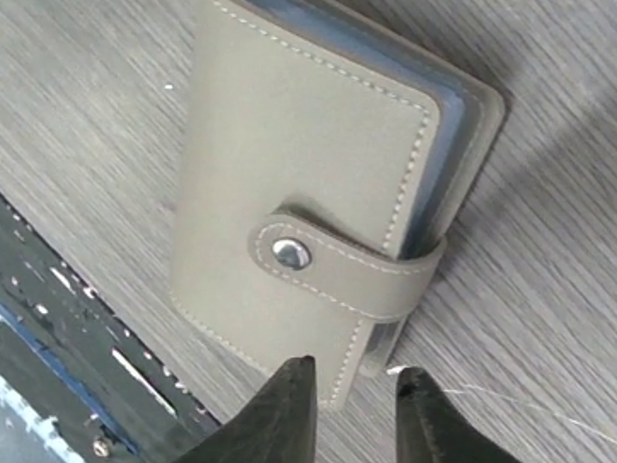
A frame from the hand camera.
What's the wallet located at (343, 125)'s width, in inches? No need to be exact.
Probably around 3 inches.

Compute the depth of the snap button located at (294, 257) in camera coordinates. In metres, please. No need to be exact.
The camera is 0.18 metres from the snap button located at (294, 257).

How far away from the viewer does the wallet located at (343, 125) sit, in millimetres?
That's 163 millimetres.

